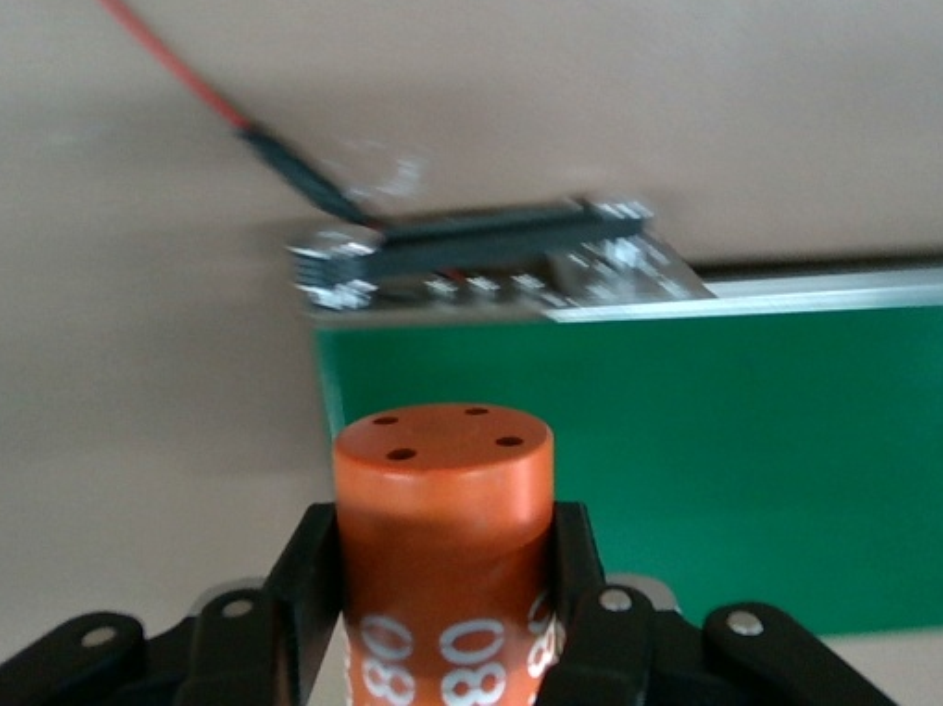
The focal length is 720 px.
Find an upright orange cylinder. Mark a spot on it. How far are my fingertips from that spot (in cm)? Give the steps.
Where the fingertips would meet: at (448, 540), depth ≈ 16.4 cm
Upright orange cylinder: at (445, 560), depth ≈ 12.4 cm
Forward = object depth − fingertip depth = 12.4 − 16.4 = -4.0 cm
Right of the fingertips ≈ 0.2 cm
Down from the fingertips ≈ -1.2 cm
Distance = √(forward² + right² + down²) = √((-4.0)² + 0.2² + (-1.2)²) = 4.2 cm
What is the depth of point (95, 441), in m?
0.322
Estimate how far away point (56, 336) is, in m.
0.304
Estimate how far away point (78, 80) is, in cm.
26.8
